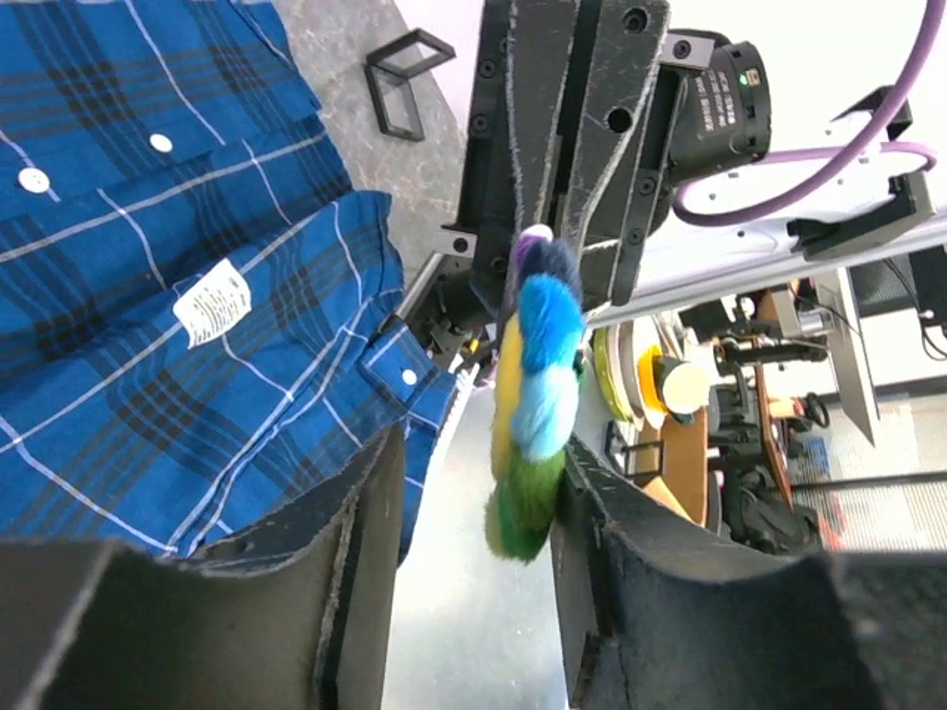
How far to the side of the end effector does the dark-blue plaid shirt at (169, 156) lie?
0.200 m to the left, roughly.
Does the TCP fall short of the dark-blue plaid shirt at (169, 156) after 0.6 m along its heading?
No
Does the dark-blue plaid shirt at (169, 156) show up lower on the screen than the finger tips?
No.
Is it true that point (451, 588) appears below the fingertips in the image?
Yes.
